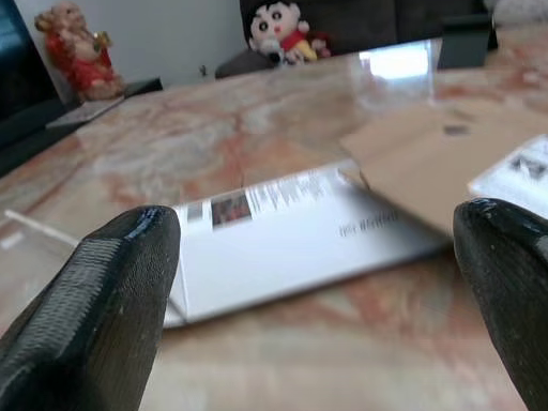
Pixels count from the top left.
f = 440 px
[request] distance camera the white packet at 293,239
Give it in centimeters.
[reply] That's 28.9 centimeters.
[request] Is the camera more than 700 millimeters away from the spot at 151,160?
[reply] no
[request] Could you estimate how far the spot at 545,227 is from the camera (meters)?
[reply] Close to 0.075 meters.
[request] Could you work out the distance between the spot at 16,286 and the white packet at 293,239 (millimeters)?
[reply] My estimate is 229 millimeters.
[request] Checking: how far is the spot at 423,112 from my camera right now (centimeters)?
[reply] Maybe 36.5 centimeters.
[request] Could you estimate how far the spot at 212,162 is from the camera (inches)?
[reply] About 19.0 inches from the camera.
